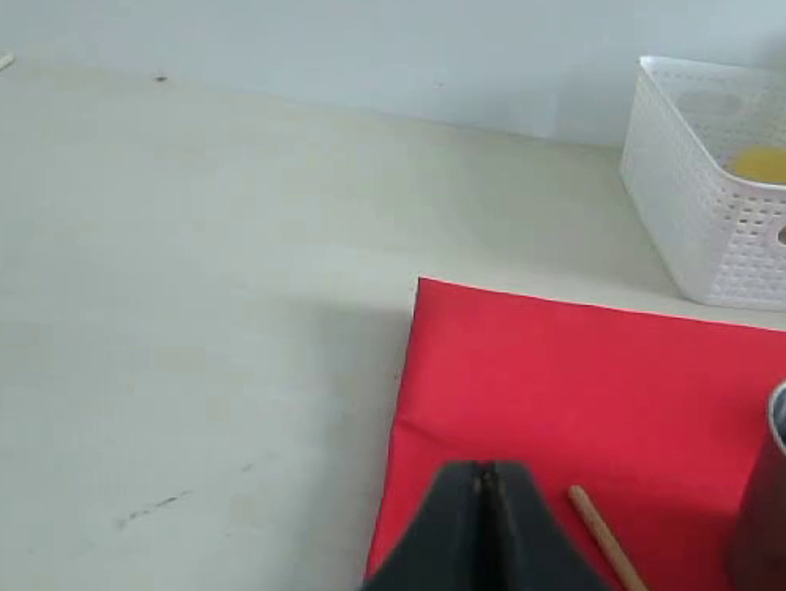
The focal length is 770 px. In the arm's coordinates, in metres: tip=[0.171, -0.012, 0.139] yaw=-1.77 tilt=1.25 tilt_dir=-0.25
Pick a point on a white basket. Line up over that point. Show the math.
White basket: at (715, 223)
Going straight down, the gripper lands: below the image
Gap right in the image ~ 0.158 m
Gap up in the image ~ 0.315 m
Image right, in the arm's axes = (cos(yaw), sin(yaw)) = (cos(-1.77), sin(-1.77)) = (-0.198, -0.980)
Image up, in the arm's axes = (-sin(yaw), cos(yaw)) = (0.980, -0.198)
Move = gap right * image right + gap up * image up = 0.158 * (-0.198, -0.980) + 0.315 * (0.980, -0.198) = (0.277, -0.217) m
Target = tip + move = (0.171, -0.012) + (0.277, -0.217) = (0.448, -0.229) m
Length of the move = sqrt(0.277**2 + (-0.217)**2) = 0.352 m
Lined up already (within 0.02 m)? 0.352 >= 0.02, so no
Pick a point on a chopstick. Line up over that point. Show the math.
Chopstick: at (586, 511)
Going straight down, the gripper lands: below the image
Gap right in the image ~ 0.068 m
Gap up in the image ~ 0.131 m
Image right, in the arm's axes = (cos(yaw), sin(yaw)) = (cos(-1.77), sin(-1.77)) = (-0.198, -0.980)
Image up, in the arm's axes = (-sin(yaw), cos(yaw)) = (0.980, -0.198)
Move = gap right * image right + gap up * image up = 0.068 * (-0.198, -0.980) + 0.131 * (0.980, -0.198) = (0.115, -0.093) m
Target = tip + move = (0.171, -0.012) + (0.115, -0.093) = (0.286, -0.105) m
Length of the move = sqrt(0.115**2 + (-0.093)**2) = 0.148 m
Lined up already (within 0.02 m)? 0.148 >= 0.02, so no
